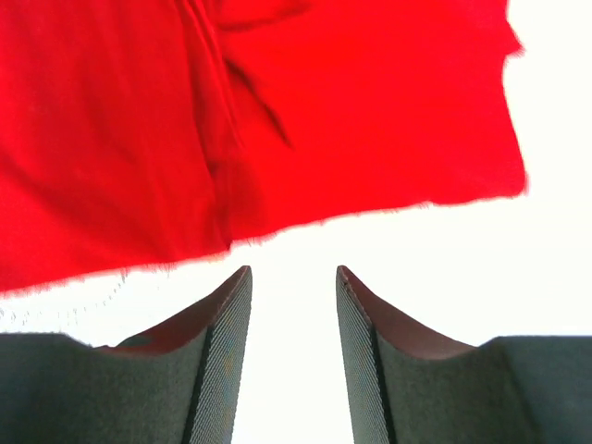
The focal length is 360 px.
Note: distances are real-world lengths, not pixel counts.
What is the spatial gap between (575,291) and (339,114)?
0.917ft

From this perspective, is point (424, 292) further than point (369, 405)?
Yes

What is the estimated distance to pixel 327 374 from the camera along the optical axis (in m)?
0.286

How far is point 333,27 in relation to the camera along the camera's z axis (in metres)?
0.186

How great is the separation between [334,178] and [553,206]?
22.9 cm

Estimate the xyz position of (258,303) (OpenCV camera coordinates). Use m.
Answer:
(-0.025, 0.052, 0.243)

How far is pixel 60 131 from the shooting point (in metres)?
0.166

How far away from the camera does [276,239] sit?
23.5 cm

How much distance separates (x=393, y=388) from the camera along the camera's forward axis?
0.057 metres

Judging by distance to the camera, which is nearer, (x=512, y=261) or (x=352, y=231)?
(x=352, y=231)

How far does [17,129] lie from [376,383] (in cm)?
18.1

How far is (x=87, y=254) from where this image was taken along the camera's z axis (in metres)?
0.190

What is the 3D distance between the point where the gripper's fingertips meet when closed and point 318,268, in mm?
106

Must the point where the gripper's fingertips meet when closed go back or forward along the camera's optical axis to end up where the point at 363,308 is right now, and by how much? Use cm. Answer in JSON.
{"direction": "back", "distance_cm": 5.2}

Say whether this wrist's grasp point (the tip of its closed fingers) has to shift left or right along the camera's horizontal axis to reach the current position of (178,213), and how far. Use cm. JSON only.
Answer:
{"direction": "left", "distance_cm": 6.4}

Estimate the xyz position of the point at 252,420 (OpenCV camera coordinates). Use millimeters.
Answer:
(-33, 145, 270)

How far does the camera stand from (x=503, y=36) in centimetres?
22.8

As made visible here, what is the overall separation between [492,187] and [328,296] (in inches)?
5.66

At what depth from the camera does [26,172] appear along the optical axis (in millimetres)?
164

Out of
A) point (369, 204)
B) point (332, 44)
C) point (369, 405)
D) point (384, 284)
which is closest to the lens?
point (369, 405)

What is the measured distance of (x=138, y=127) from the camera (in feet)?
0.577

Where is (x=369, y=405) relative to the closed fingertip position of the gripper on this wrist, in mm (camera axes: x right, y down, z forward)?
(17, 19, -73)

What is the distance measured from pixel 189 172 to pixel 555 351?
18.3 centimetres

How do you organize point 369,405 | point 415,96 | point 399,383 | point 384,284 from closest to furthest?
point 399,383 → point 369,405 → point 415,96 → point 384,284

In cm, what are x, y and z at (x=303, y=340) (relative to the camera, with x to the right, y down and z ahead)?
(0.6, 8.4, 26.7)

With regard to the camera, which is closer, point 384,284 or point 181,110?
point 181,110

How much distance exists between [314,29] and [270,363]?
0.215 m
